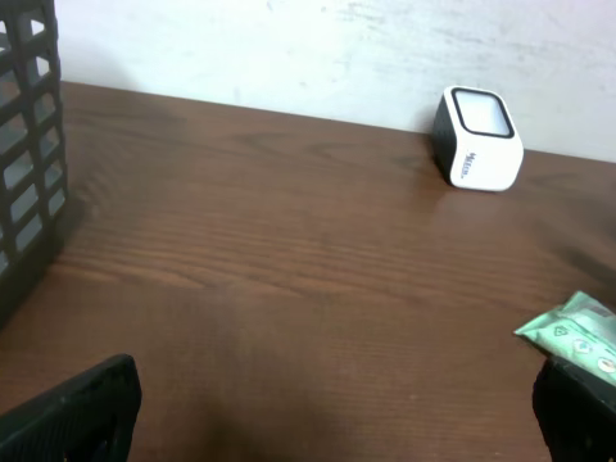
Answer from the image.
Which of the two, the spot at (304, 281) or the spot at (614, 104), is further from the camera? It would be the spot at (614, 104).
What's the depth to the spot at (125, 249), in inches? I'd say 13.4 inches.
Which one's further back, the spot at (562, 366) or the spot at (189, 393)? The spot at (189, 393) lies farther out.
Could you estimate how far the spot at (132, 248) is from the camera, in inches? 13.5 inches.
